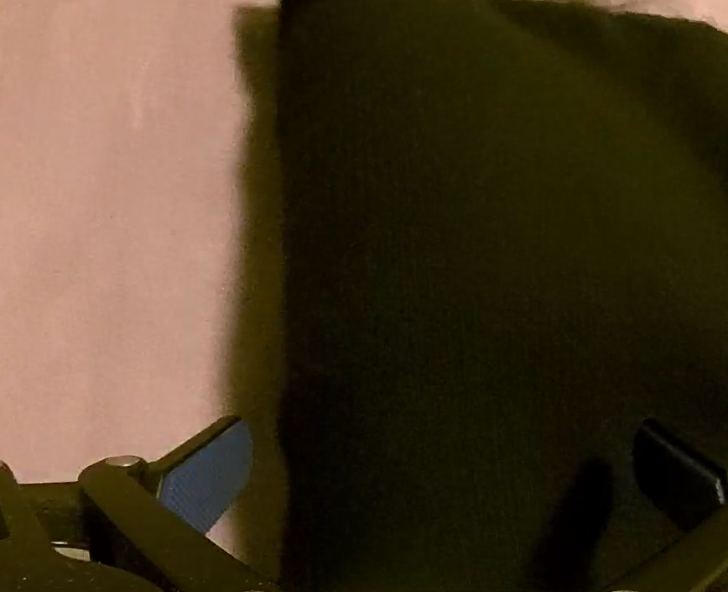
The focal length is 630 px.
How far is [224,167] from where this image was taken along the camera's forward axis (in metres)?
0.250

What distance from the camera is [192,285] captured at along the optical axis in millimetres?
219

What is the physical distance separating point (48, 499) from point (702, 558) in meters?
0.095

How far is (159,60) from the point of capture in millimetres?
265

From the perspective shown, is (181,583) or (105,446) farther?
(105,446)

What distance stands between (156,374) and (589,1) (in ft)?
1.260

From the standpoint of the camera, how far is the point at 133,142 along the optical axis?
238mm

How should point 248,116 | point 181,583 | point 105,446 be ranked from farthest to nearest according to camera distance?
point 248,116 > point 105,446 > point 181,583

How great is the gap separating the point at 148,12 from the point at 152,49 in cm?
2.9

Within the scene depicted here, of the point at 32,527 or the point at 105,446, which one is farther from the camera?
the point at 105,446

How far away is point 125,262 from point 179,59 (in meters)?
0.113

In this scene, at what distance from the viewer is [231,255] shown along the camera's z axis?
231mm

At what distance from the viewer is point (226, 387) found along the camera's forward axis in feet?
0.671

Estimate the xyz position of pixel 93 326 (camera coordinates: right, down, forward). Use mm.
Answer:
(-90, 10, 197)

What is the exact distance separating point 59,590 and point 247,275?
0.568ft

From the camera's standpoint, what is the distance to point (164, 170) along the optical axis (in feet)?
0.781

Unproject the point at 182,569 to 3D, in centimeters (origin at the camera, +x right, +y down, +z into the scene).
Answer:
(-2.3, 3.4, 7.1)

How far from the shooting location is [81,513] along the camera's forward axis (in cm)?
8.9

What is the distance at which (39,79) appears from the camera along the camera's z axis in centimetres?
23.2

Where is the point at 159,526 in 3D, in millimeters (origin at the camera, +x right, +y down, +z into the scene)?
(-29, 32, 80)

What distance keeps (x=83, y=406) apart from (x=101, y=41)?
170 millimetres

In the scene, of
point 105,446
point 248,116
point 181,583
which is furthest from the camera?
point 248,116
